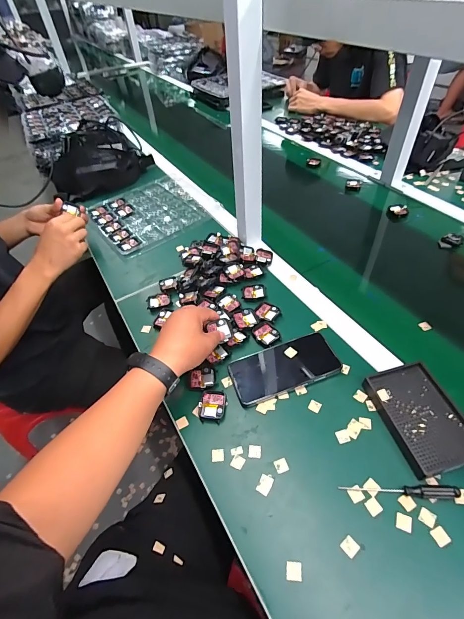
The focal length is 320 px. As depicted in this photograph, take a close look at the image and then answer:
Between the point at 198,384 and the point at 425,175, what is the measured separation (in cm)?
84.1

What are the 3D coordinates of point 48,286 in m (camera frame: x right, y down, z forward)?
(-0.367, -0.045, 0.644)

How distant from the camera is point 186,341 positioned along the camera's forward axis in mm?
437

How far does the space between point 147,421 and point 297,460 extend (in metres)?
0.199

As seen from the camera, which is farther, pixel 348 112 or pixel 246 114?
pixel 348 112

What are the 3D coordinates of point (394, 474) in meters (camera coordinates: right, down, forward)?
(0.200, 0.203, 0.396)

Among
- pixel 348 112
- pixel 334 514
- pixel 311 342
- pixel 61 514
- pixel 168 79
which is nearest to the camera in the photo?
pixel 61 514

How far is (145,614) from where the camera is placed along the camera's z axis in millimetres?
385

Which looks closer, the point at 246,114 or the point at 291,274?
the point at 246,114

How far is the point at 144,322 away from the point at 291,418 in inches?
12.31

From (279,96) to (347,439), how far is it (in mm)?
1516

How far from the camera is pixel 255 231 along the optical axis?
2.251 feet

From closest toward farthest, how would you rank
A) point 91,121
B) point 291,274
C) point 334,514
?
point 334,514, point 291,274, point 91,121

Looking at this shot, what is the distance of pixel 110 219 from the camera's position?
81.8 cm

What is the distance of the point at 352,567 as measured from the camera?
1.123ft

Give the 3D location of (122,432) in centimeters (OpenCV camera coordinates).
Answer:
(-12.6, 14.1, 36.9)

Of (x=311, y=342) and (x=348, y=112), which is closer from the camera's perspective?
(x=311, y=342)

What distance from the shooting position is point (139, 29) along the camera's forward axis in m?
1.955

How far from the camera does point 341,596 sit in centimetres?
32.9

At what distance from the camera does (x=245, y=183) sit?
61.1cm

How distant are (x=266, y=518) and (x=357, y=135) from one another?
110.2 cm

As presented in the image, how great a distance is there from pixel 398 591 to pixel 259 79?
678mm

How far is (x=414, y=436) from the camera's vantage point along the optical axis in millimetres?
412
